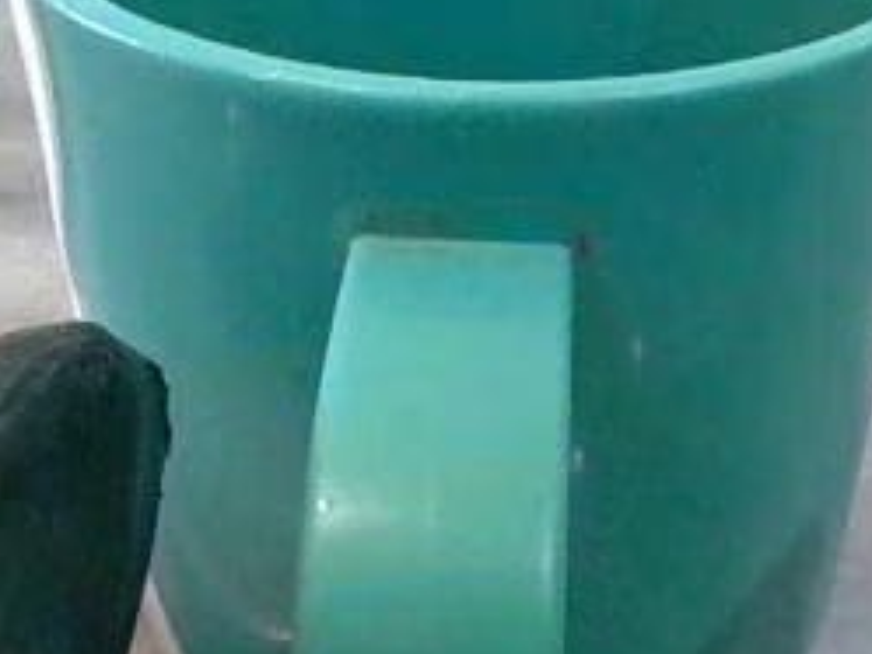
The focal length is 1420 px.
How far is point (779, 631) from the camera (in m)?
0.14
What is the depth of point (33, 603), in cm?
7.4
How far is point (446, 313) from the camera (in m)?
0.09
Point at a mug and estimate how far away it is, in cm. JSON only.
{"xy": [485, 117], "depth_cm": 9.3}
